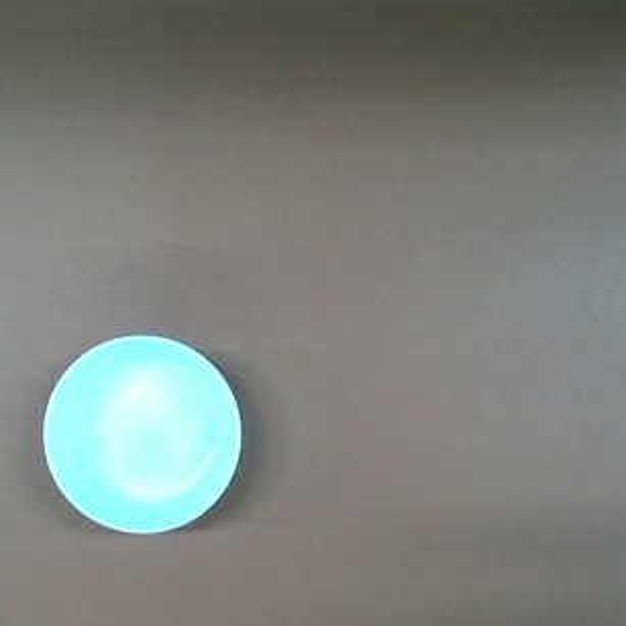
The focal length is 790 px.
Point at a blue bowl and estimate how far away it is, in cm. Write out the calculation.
Pixel: (145, 433)
Opposite edges: (72, 363), (213, 505)
Apparent size = √((213 - 72)² + (505 - 363)²) = 200 px
Real size ≈ 12.7 cm
Distance = focal length · real size / apparent size = 790 · 12.7 / 200 = 50.2 cm
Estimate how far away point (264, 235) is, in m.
0.518
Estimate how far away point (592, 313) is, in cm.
51.2
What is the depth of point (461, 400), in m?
0.517
